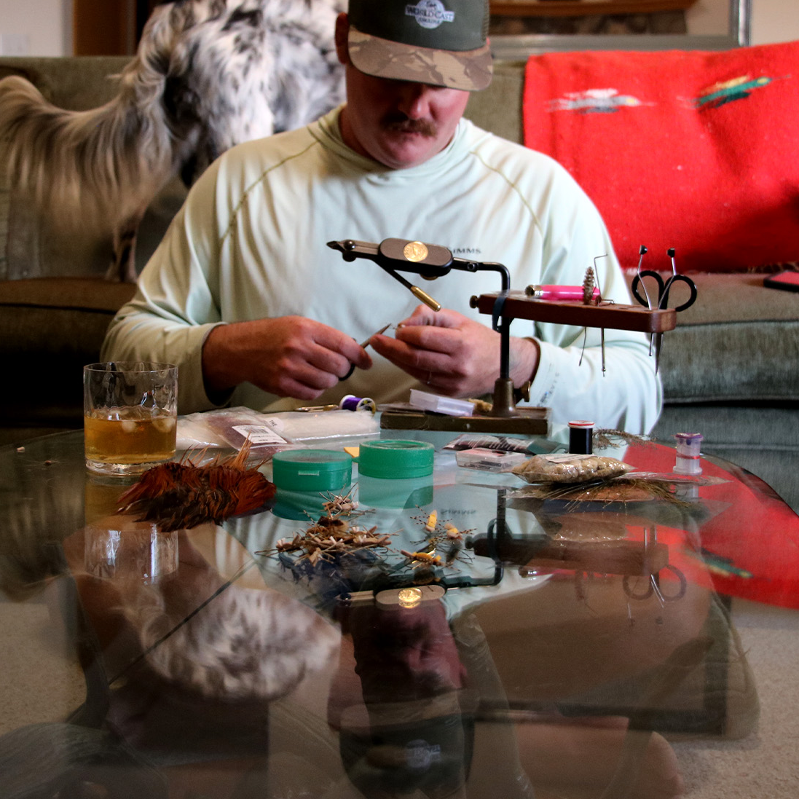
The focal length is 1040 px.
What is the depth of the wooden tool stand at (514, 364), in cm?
98.3
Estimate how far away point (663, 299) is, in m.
0.968
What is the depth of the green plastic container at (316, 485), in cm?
80.0
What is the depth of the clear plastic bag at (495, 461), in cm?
90.8
